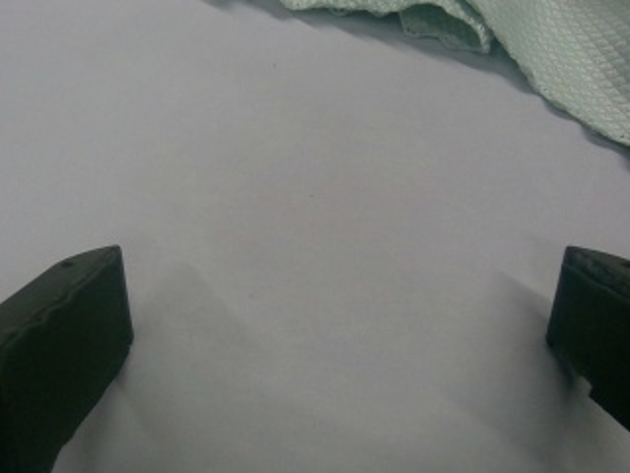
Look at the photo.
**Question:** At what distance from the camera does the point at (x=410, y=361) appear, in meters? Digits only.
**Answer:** 0.093

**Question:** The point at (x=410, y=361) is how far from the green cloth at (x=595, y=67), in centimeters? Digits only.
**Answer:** 11.2

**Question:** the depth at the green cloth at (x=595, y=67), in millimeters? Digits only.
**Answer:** 135

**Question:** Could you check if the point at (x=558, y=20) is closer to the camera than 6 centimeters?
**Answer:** No

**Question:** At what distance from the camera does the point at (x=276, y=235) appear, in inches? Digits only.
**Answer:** 4.1

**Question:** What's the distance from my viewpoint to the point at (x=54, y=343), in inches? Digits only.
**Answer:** 2.4

